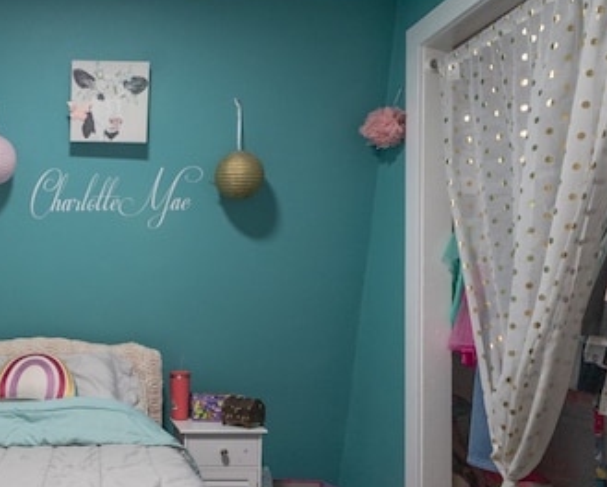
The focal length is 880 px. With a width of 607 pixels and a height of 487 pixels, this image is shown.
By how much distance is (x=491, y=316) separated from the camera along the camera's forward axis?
2.88 metres

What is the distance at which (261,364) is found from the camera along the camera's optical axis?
387cm

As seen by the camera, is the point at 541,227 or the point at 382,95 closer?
the point at 541,227

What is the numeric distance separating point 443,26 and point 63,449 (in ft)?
6.57

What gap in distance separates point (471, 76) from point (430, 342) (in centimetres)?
97

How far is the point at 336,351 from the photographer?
12.9ft

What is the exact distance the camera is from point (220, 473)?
11.0 feet

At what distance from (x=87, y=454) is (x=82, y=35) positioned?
6.12ft

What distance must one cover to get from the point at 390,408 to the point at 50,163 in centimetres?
175

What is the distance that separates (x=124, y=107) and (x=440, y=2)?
53.0 inches

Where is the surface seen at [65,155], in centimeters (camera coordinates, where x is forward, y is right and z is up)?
(375, -101, 37)

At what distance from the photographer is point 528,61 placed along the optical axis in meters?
2.78

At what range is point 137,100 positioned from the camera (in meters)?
3.76

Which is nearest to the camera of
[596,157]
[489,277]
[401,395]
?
[596,157]

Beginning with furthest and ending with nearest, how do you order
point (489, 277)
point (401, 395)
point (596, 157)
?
1. point (401, 395)
2. point (489, 277)
3. point (596, 157)

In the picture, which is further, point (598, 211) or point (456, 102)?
point (456, 102)

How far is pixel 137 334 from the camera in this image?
148 inches

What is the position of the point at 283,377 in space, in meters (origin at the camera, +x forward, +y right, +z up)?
(3.89, -0.09, -0.60)

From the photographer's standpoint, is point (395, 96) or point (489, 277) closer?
point (489, 277)

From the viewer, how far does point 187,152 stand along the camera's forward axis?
12.5 ft

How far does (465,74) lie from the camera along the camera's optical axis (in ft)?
10.7

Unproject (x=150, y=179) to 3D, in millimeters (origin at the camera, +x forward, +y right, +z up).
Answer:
(3794, -658, 269)

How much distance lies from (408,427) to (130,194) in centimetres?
153
